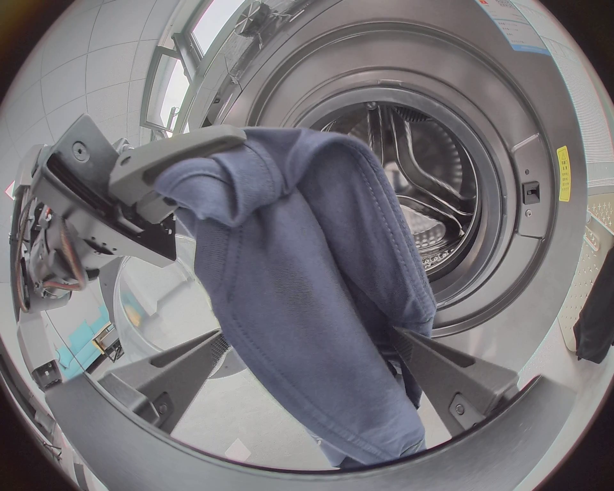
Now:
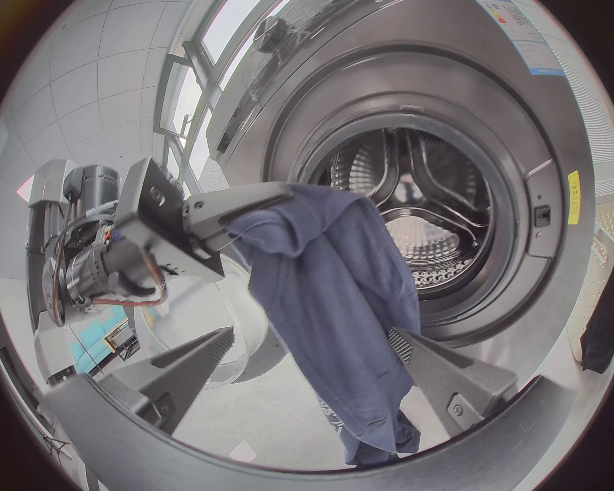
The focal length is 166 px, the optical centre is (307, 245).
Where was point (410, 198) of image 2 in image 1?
[396, 187]
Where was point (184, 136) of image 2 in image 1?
[171, 129]
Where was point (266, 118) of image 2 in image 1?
[245, 100]
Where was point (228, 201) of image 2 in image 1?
moved
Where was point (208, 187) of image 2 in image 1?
hidden
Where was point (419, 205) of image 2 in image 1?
[405, 193]
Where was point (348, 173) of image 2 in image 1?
hidden
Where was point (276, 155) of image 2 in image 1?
hidden
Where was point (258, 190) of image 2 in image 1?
moved
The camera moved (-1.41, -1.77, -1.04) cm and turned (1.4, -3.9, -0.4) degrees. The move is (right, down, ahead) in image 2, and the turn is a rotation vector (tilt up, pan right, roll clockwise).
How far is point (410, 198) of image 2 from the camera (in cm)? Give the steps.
Match in image 1: (396, 187)
Lens distortion: too large to triangulate
Depth by eye ≈ 39.2 cm
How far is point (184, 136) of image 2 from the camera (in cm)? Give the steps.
Match in image 1: (171, 129)
Lens distortion: too large to triangulate
Depth by eye ≈ 176.3 cm
